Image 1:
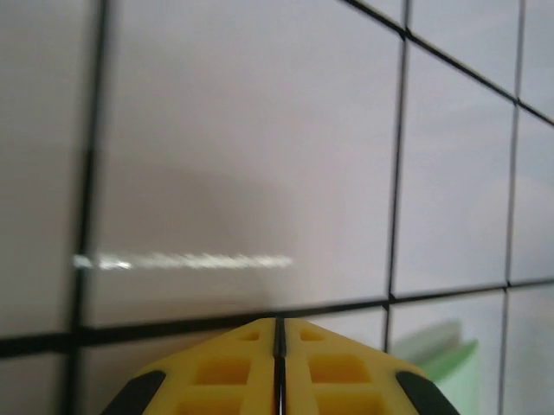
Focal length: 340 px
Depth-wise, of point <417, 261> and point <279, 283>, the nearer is point <279, 283>.
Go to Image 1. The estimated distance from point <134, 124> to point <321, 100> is 5.6 cm.
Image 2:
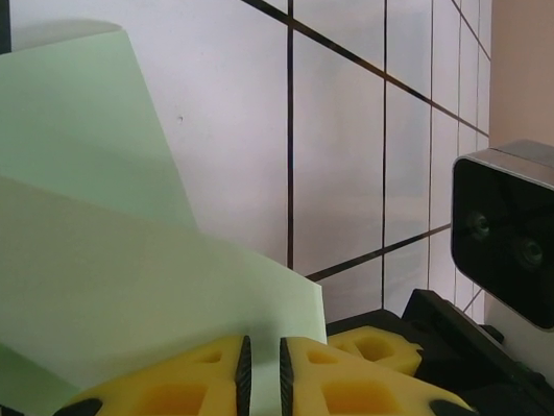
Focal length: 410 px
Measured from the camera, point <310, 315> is 11.0 cm away.
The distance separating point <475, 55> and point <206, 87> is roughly 45.1 cm.
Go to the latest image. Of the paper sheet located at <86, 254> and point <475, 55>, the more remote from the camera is point <475, 55>.
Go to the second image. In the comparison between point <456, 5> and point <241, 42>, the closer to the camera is point <241, 42>.
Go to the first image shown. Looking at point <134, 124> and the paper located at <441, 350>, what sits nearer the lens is point <134, 124>.
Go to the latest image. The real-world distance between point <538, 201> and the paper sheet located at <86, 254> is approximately 11.0 cm.
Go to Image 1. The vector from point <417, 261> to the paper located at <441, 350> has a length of 4.4 cm.
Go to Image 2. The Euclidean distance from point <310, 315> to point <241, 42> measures 8.6 cm.
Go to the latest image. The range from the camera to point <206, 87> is 11.8 cm.
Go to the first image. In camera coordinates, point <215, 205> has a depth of 8.5 cm.
